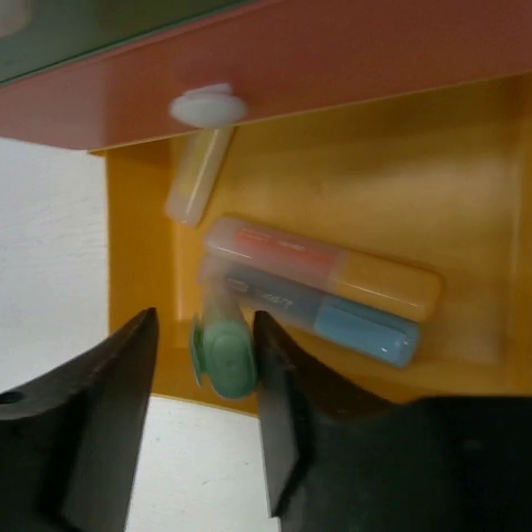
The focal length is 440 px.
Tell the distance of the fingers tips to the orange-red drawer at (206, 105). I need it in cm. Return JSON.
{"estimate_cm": 6.9}

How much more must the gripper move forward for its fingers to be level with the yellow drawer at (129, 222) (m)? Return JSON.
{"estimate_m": 0.083}

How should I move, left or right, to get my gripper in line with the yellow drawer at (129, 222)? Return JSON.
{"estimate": "left"}

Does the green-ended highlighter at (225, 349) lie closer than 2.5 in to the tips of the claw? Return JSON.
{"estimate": true}

